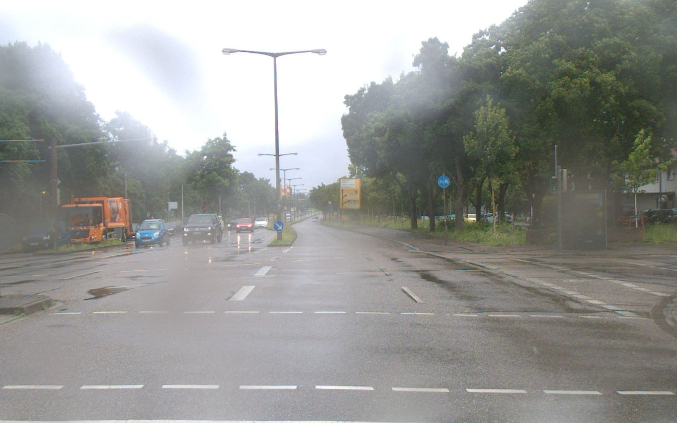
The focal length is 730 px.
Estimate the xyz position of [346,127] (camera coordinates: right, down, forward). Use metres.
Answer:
(0.66, -7.13, 65.05)

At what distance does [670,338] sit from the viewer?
9674mm

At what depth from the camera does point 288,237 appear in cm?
4446

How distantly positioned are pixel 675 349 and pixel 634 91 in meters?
35.3

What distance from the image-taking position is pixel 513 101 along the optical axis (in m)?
44.1

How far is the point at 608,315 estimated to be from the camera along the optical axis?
1169cm

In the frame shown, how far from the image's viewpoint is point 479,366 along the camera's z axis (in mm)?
7635

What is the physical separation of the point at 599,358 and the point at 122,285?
11.0 metres

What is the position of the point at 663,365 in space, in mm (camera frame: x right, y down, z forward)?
(3556, 1599, 8014)

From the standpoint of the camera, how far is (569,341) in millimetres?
9357

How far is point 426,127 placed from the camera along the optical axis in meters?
44.5

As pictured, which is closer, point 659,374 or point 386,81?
point 659,374

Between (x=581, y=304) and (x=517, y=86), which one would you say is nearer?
(x=581, y=304)

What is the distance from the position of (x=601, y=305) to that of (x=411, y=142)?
33.2 meters

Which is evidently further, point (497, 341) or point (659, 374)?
point (497, 341)

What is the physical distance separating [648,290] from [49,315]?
11626mm

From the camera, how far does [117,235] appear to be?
51.2 meters

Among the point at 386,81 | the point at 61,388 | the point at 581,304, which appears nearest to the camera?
the point at 61,388

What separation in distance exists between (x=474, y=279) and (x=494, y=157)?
2146 cm

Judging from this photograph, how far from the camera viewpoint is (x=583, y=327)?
10.4 metres

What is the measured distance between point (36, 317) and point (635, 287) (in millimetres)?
11985

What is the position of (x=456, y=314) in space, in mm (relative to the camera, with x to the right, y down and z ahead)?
(1863, 1559, 11608)

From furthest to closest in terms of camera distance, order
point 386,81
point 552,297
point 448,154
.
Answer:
point 386,81 > point 448,154 > point 552,297
